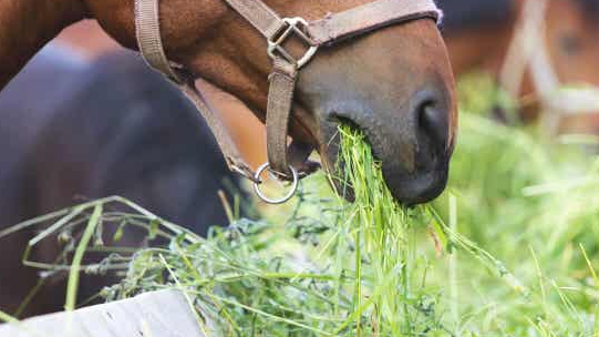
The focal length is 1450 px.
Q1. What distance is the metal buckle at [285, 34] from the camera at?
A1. 152 cm.

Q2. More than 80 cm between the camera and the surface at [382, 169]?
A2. yes

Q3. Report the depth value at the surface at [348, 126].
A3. About 151 cm.

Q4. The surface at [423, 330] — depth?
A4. Somewhere near 155 cm.

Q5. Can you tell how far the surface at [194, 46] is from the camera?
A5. Close to 155 cm.

